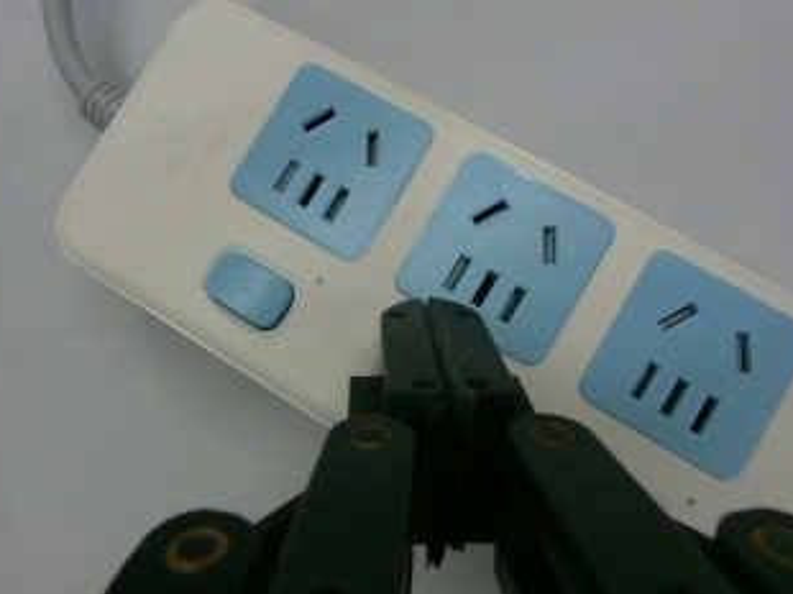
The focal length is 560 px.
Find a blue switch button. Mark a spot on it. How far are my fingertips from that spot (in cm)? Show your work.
Where the fingertips would meet: at (428, 344), depth: about 11.4 cm
Blue switch button: at (246, 288), depth: about 11.6 cm
Forward = object depth - fingertip depth = 11.6 - 11.4 = 0.2 cm
Right of the fingertips: about -3.8 cm
Down from the fingertips: about -1.2 cm
Distance = sqrt(forward^2 + right^2 + down^2) = sqrt(0.2^2 + (-3.8)^2 + (-1.2)^2) = 4.0 cm
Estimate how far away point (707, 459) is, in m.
0.105
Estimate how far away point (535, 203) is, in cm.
11.4
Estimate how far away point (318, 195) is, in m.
0.118
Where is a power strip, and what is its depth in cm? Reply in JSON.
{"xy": [287, 198], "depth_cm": 11.9}
